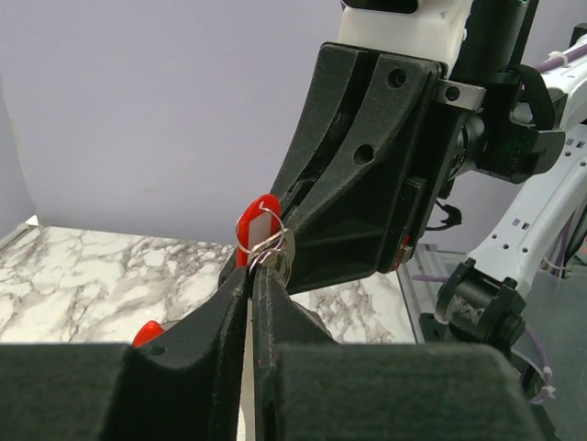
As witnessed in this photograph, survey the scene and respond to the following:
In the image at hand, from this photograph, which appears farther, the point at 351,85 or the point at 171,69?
the point at 171,69

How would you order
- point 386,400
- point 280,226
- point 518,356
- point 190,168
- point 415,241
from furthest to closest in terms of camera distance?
point 190,168, point 518,356, point 415,241, point 280,226, point 386,400

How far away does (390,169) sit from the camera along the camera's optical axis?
0.182 m

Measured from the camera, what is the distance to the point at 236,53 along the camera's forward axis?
2.162 feet

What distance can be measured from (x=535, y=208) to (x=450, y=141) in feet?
1.078

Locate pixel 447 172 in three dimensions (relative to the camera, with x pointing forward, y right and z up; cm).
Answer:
(21.3, 8.0, 2.5)

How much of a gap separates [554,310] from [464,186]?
0.830 feet

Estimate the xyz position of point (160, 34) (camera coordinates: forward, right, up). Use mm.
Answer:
(650, -221, 309)

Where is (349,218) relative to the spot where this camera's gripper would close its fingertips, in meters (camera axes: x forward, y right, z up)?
(0.044, 0.042, 0.021)

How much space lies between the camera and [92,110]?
714 mm

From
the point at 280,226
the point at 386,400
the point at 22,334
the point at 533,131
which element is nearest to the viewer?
the point at 386,400

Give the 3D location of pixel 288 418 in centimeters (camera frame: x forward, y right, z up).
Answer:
(3.0, 0.0, -1.5)

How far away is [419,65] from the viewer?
0.157 meters

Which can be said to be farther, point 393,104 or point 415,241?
point 415,241

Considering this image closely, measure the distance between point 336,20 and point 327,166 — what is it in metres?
0.537

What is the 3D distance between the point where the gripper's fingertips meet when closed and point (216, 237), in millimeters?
688

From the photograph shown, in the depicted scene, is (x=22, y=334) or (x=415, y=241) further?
(x=22, y=334)

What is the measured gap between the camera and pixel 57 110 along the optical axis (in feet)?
2.353

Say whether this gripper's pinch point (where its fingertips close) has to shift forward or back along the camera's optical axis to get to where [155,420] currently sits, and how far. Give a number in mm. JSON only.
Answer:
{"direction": "back", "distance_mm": 109}

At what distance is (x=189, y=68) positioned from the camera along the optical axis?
67.2 centimetres

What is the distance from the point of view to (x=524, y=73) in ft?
0.827

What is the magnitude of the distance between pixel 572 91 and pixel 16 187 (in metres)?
0.886

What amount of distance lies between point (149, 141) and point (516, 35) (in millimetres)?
639

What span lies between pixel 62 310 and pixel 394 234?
1.804 ft

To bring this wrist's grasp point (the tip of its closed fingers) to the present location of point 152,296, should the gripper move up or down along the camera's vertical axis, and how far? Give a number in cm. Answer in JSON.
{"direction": "down", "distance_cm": 9.8}

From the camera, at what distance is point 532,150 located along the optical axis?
0.272m

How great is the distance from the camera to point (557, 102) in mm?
294
